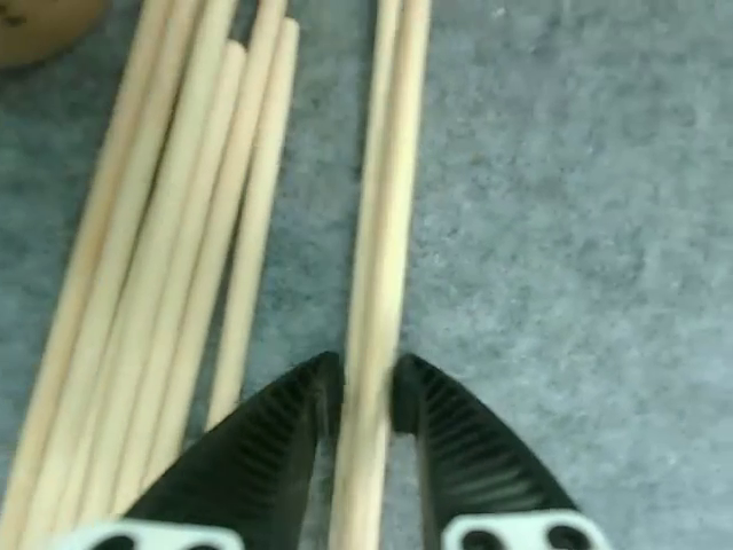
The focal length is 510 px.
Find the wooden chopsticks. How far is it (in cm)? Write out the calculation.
Pixel: (384, 172)
Edge pixels: (353, 272), (404, 277)
Apparent size = sqrt((404 - 353)^2 + (277 - 272)^2) = 51 px
Real size ≈ 1.2 cm
Depth = focal length * real size / apparent size = 510 * 1.2 / 51 = 12.0 cm
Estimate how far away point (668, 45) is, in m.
0.12
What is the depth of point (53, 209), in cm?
11.2
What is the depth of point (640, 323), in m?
0.12
